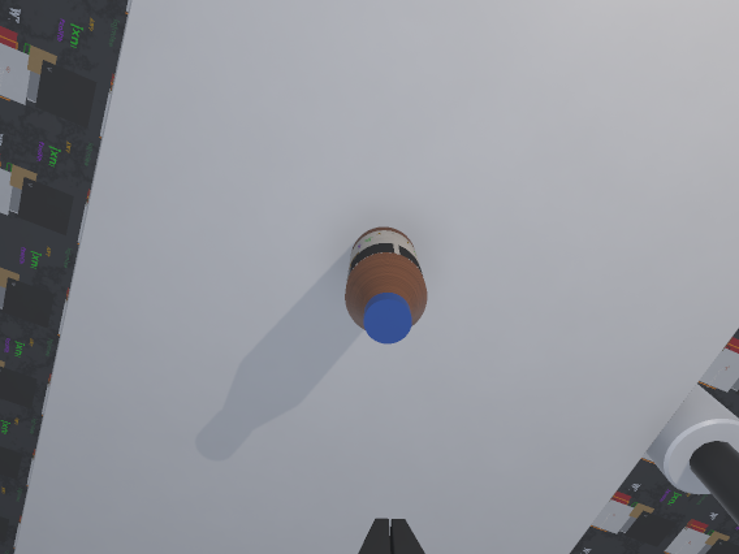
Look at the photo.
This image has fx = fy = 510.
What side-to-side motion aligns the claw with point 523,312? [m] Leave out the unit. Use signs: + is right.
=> 0.14
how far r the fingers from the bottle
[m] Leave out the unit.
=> 0.20
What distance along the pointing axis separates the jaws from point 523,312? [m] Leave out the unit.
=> 0.32
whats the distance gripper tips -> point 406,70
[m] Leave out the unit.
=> 0.36
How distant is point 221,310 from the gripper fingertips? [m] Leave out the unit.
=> 0.36
